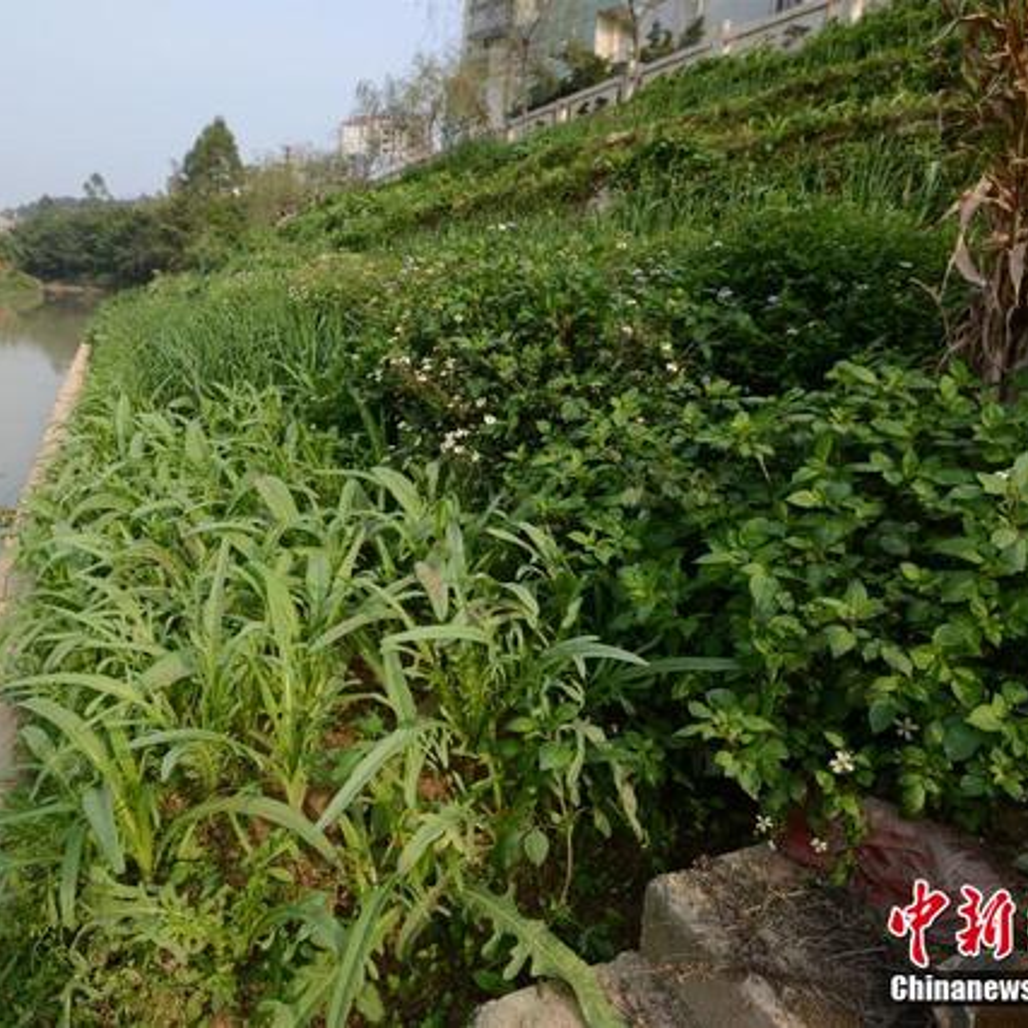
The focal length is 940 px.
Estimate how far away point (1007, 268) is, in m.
3.709
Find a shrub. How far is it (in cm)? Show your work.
Position in the image: (817, 292)
Edge pixels: (694, 292), (942, 273)
Apparent size = sqrt((942 - 694)**2 + (292 - 273)**2) = 249 px
Real size ~ 130.0 cm
Distance = focal length * real size / apparent size = 940 * 130.0 / 249 = 490.8 cm
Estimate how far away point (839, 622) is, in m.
2.899
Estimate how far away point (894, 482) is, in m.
3.019
